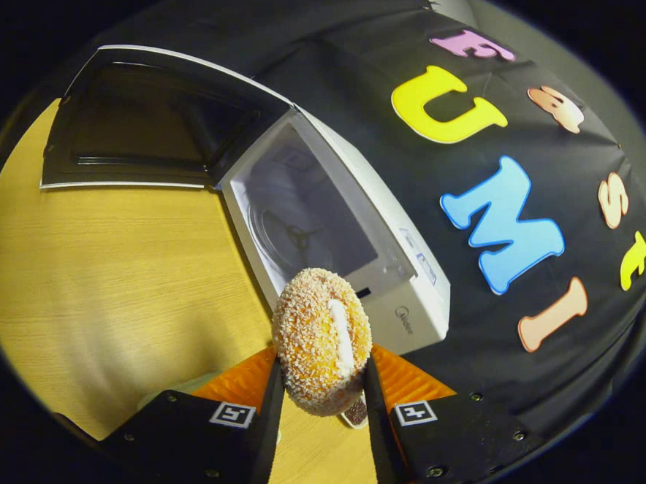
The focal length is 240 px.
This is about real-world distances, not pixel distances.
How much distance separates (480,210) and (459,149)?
0.643 ft

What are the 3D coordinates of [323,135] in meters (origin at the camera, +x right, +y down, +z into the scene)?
(0.001, -0.166, 0.291)

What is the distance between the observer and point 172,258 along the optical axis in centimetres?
27.5

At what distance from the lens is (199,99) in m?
0.210

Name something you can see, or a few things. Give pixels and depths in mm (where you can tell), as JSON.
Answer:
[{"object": "yellow wooden table", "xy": [101, 289]}, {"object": "dark-windowed door", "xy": [145, 121], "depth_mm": 190}]

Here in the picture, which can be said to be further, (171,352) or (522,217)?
(522,217)

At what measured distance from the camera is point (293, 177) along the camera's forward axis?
19.68 inches

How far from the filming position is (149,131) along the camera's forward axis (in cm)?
21.0

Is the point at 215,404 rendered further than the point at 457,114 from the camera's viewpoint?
No

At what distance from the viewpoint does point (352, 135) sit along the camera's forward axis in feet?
2.064

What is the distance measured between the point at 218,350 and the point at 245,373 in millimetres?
192

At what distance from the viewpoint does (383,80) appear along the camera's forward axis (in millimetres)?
554

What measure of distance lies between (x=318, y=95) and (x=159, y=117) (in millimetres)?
623

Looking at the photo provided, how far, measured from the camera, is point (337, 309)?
0.121 meters

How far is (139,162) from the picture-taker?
0.246 metres

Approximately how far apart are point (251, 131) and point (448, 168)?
49.1cm

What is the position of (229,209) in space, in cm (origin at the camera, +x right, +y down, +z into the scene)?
(-16.5, -6.5, 38.9)

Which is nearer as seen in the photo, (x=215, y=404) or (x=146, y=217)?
(x=215, y=404)
